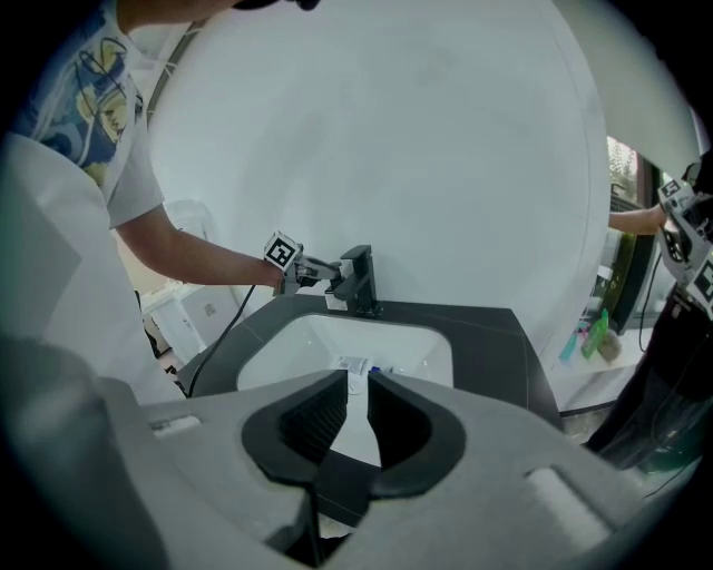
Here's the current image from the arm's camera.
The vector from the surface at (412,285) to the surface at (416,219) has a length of 175 mm.
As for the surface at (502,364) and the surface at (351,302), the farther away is the surface at (351,302).
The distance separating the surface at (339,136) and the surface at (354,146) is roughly 54 mm.
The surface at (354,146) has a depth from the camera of 349 mm.
